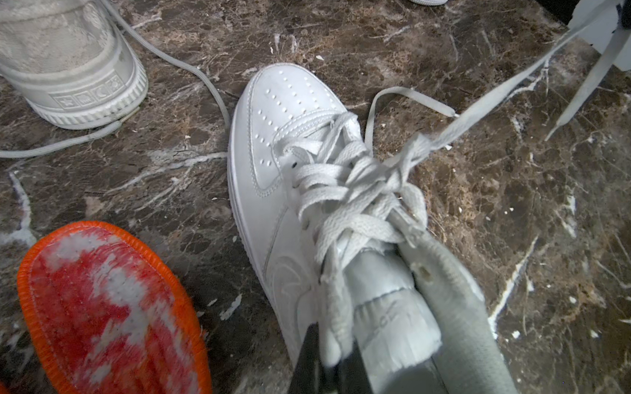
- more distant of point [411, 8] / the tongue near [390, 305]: point [411, 8]
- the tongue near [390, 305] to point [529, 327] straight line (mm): 178
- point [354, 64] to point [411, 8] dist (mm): 132
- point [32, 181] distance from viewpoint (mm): 183
